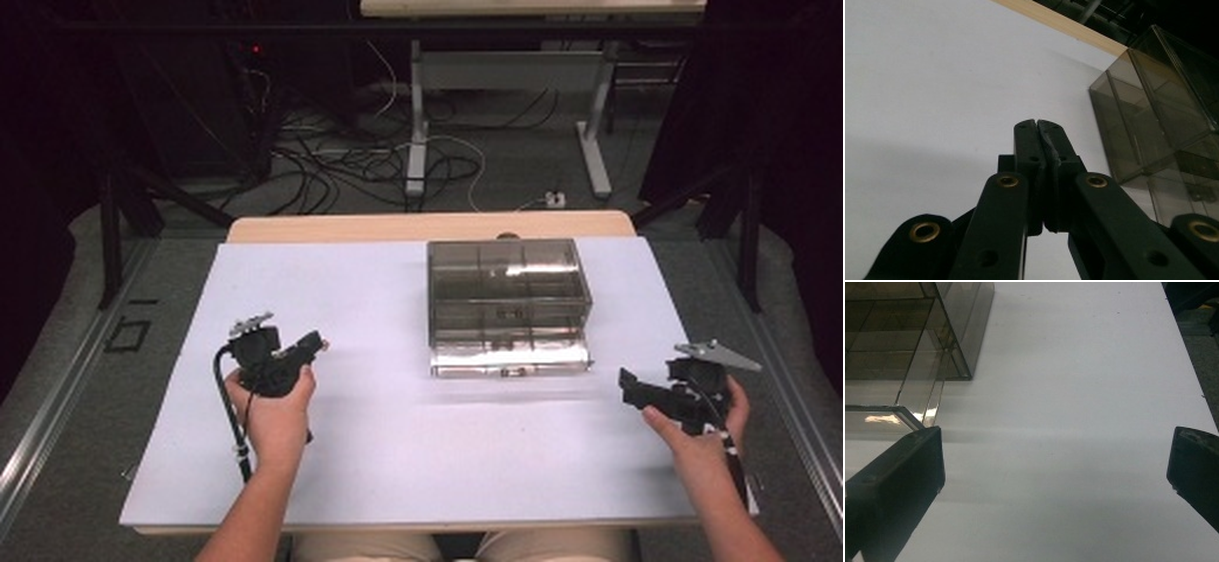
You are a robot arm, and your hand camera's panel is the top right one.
What distance is the point at (1194, 137) from the camera at? Use cm. Format: JSON -> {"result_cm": 20.9}
Which is closest to the camera between the point at (882, 243) and the box at (1182, 140)? Format: JSON -> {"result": "point at (882, 243)"}
Relative to the point at (990, 127), how far back does the point at (1033, 47) sit? Use cm. Format: JSON -> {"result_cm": 10.2}
